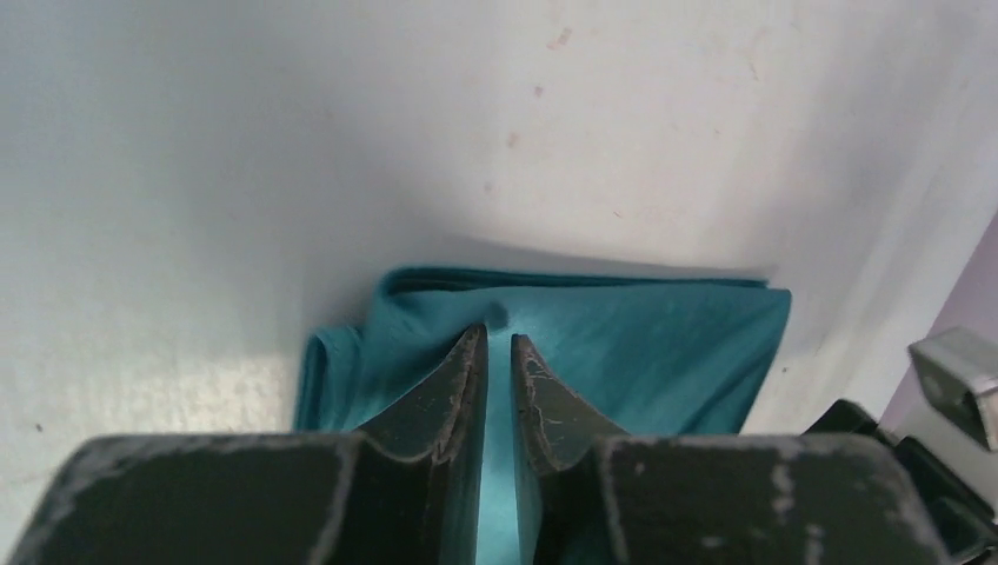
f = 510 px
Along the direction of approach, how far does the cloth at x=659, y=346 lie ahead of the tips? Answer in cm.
4.1

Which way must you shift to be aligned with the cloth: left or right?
right

